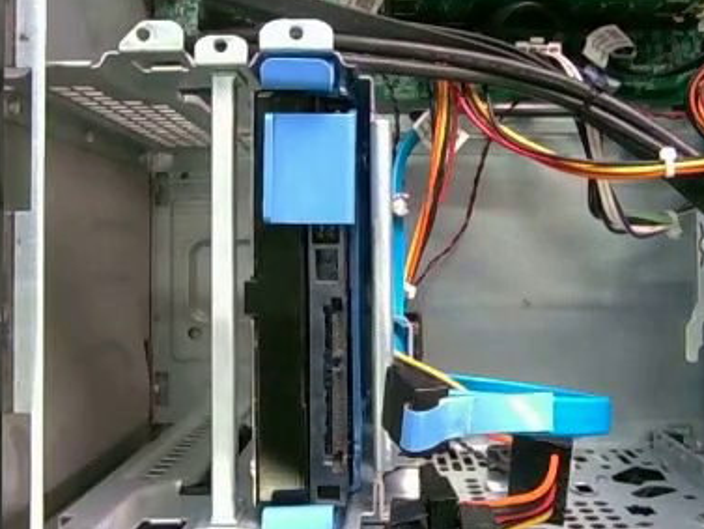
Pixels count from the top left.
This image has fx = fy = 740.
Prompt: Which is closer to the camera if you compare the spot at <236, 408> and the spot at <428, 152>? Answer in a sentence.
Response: Pretty sure it's the spot at <236, 408>.

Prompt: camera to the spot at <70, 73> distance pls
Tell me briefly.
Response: Maybe 7.3 inches.

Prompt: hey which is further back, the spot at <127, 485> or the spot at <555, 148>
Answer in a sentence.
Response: That's the spot at <555, 148>.

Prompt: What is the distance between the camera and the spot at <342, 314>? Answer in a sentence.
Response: The depth is 7.1 inches.

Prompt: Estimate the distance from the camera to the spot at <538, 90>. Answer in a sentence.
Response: That's 9.9 inches.

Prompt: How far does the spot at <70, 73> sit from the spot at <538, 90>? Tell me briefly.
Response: Approximately 5.9 inches.

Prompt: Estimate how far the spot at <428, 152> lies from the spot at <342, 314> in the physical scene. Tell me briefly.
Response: Estimated: 6.3 inches.

